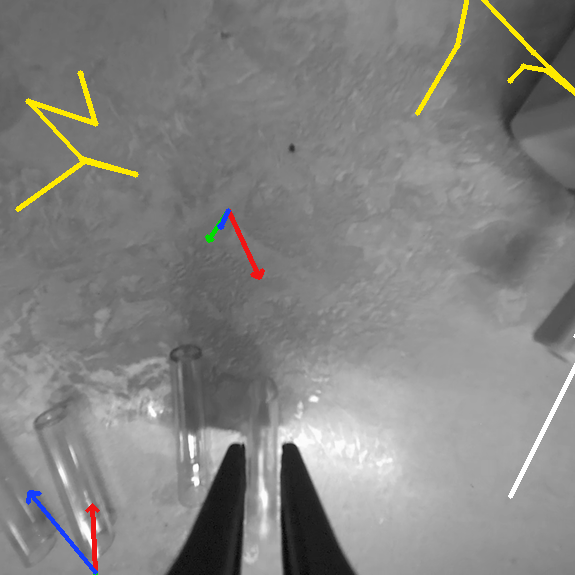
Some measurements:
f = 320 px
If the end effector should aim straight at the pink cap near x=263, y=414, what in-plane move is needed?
Left: 1 millimeter; up: 7 millimeters.

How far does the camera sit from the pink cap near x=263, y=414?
101 millimeters.

